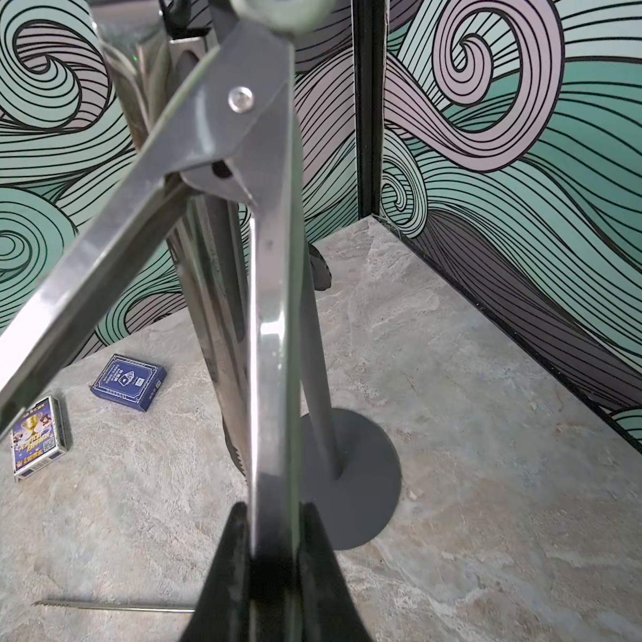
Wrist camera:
(1) the small blue-and-white card box, width
Measure in centimetres. Leave out the unit.
Solution: 6.2
(2) Distance of the small blue-and-white card box from the lens? Measure in centimetres. Leave out the unit.
Solution: 50.8
